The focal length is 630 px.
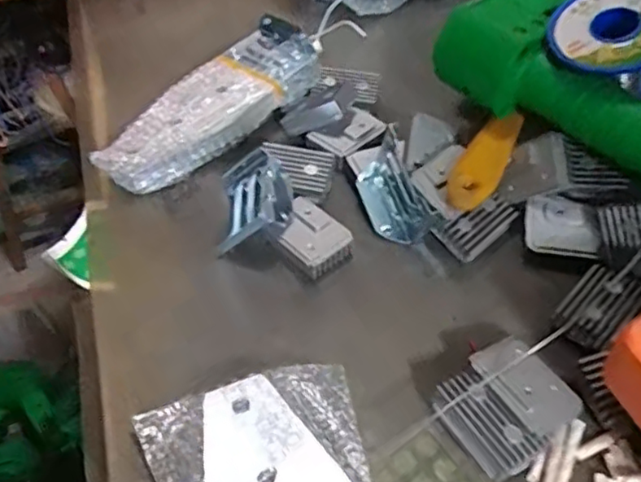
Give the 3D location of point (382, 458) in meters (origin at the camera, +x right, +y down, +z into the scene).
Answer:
(0.027, 0.096, 0.278)

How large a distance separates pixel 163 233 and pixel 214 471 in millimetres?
157

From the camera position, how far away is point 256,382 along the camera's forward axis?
0.936 feet

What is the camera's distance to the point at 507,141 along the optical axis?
362mm

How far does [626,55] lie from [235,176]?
0.22 meters

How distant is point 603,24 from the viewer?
0.34 metres

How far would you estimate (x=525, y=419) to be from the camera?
0.889ft

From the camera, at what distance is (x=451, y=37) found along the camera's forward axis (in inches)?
14.08

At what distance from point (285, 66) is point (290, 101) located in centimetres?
2.5

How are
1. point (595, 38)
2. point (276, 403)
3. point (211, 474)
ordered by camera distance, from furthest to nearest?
point (595, 38) > point (276, 403) > point (211, 474)

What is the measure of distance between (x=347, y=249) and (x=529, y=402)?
4.86 inches

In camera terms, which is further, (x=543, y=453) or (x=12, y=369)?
(x=12, y=369)

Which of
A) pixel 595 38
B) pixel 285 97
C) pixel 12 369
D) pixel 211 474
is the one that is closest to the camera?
pixel 211 474

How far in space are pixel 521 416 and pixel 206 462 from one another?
134 mm

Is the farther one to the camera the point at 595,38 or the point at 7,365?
the point at 7,365

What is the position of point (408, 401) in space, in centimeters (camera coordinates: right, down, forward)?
(4.2, 7.6, 29.8)

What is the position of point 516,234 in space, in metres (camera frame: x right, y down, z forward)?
(0.112, -0.003, 0.362)

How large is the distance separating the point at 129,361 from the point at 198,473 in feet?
0.26

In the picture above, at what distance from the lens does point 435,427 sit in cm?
29.0

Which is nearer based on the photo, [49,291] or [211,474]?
[211,474]

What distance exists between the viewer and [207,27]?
571 millimetres

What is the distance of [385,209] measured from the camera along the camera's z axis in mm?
368

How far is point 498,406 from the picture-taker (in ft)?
0.90
